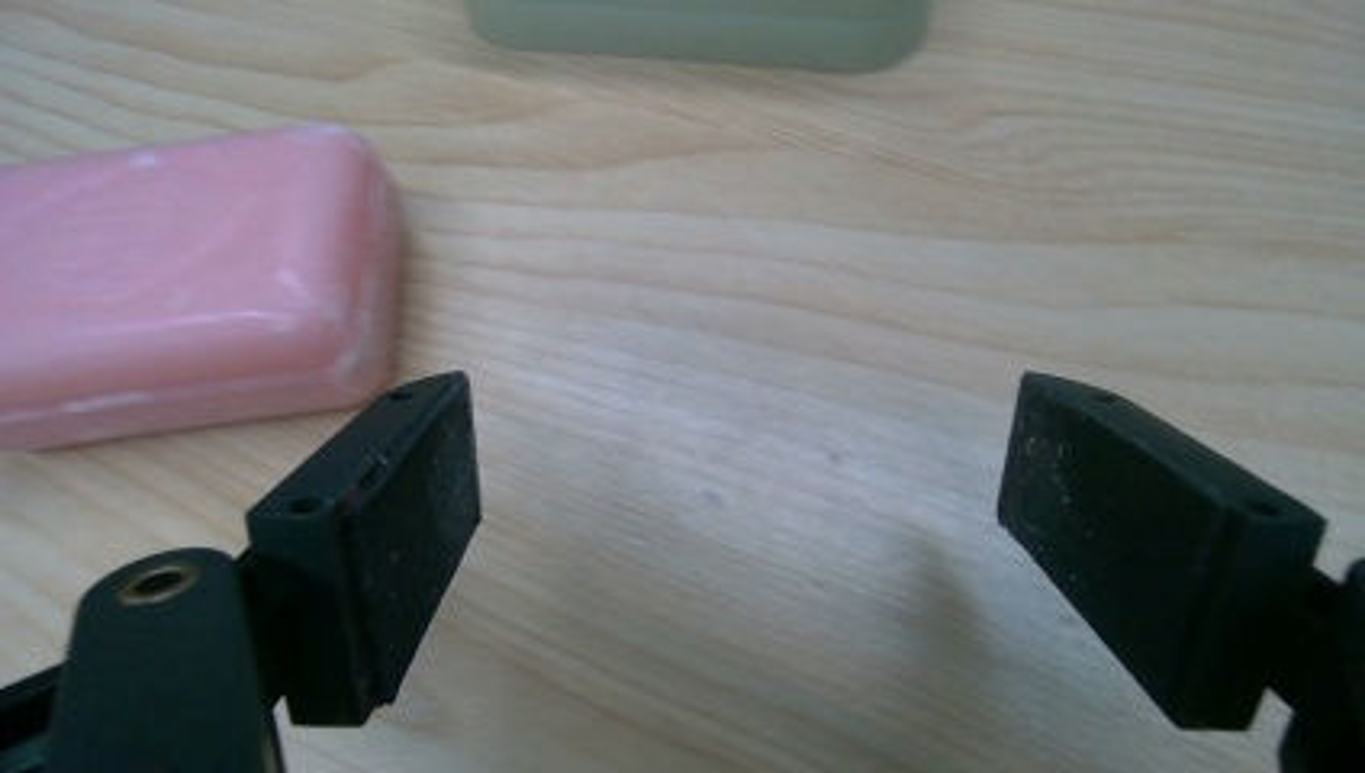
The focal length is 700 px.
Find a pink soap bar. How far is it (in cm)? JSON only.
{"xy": [201, 252], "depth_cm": 11.9}
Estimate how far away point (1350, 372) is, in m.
0.126
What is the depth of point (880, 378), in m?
0.130
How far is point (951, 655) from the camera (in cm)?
10.7
